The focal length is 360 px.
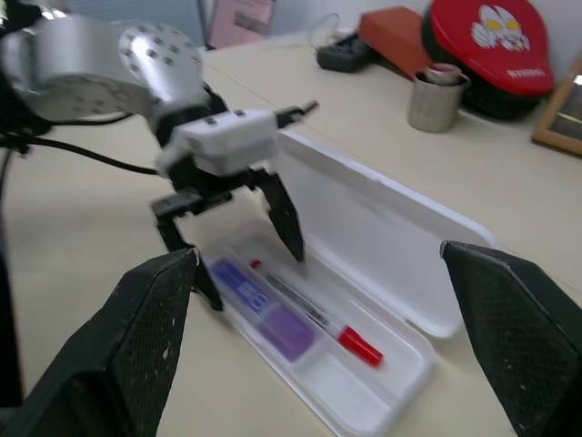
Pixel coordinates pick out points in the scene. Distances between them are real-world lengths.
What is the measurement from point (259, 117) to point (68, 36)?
0.474 ft

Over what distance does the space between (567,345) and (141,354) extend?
0.074m

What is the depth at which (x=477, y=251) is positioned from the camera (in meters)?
0.087

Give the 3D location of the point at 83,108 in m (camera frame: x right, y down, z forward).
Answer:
(-0.146, -0.078, 0.253)

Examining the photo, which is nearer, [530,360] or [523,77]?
[530,360]

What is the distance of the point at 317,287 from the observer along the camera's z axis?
0.303 meters

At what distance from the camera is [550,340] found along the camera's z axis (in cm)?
6.1

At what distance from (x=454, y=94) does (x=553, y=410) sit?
1.685 ft

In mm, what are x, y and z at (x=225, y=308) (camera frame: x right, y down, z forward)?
(-49, 74, 290)

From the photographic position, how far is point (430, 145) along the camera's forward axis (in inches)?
19.70

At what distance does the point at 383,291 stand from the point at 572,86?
433 millimetres

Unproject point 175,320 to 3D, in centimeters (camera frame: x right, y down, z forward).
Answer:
(-2.6, 2.4, 8.4)

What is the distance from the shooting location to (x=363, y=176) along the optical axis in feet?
0.852

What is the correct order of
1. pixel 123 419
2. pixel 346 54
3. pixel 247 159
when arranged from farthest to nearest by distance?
pixel 346 54, pixel 247 159, pixel 123 419

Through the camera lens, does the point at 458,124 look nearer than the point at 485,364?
No

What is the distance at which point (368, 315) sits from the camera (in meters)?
0.284

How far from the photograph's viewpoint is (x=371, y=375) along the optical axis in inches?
9.73

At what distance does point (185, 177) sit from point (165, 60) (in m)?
0.084

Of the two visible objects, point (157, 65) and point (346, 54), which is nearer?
point (157, 65)

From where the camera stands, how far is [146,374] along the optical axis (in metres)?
0.067

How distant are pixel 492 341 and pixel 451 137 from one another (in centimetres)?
50.1

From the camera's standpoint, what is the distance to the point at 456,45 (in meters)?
0.542

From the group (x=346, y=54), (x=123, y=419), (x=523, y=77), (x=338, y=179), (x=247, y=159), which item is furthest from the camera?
(x=346, y=54)
